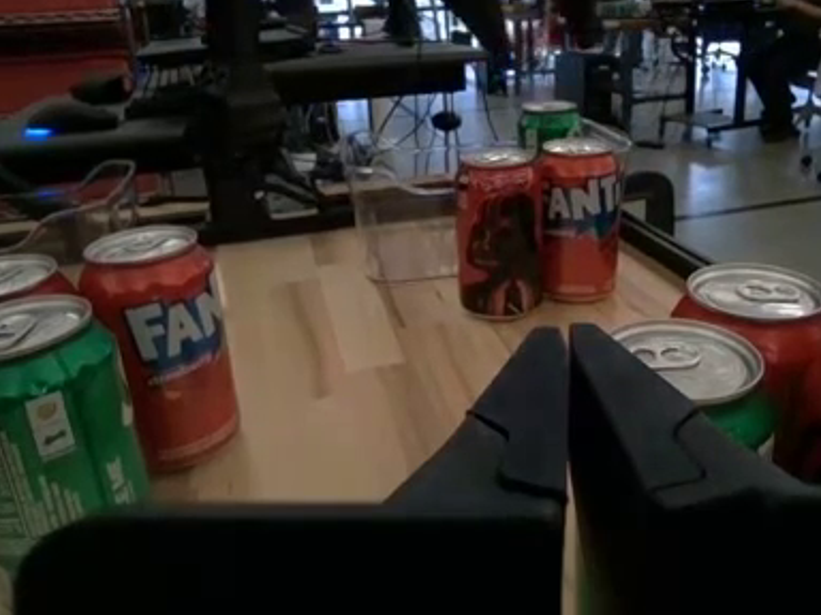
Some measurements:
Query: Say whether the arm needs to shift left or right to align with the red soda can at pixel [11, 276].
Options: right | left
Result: left
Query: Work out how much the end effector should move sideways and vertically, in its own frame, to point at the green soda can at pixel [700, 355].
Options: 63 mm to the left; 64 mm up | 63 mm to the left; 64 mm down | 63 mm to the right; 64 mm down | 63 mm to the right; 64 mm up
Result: 63 mm to the right; 64 mm down
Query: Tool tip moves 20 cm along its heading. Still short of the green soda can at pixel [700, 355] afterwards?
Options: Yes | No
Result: No
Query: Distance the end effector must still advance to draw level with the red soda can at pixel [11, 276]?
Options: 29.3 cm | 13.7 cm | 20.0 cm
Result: 20.0 cm
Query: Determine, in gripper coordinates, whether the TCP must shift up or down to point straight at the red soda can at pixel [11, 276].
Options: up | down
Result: down
